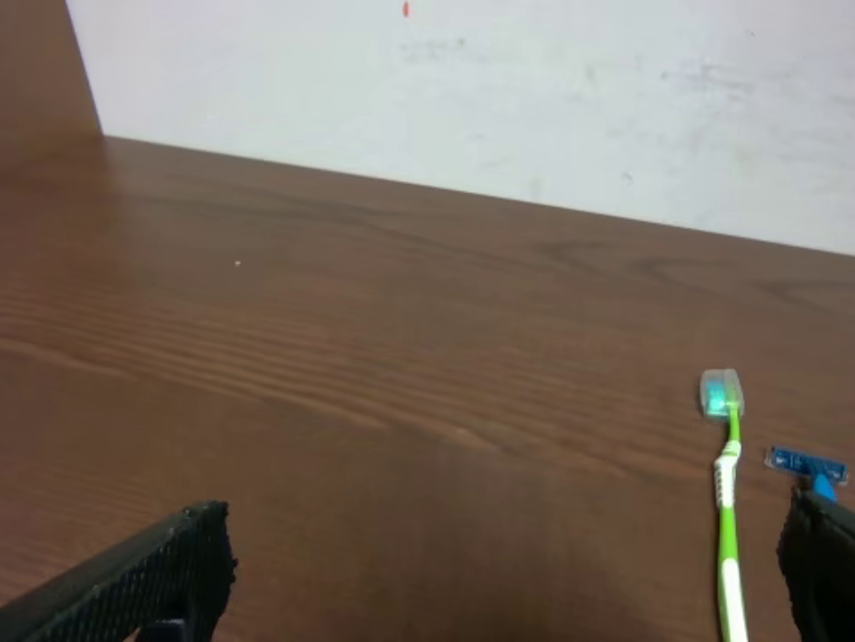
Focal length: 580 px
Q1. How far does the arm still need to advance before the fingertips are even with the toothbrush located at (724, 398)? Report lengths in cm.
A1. 22.9

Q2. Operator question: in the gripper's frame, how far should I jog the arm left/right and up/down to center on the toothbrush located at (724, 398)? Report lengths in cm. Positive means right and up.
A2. 14.1, -12.6

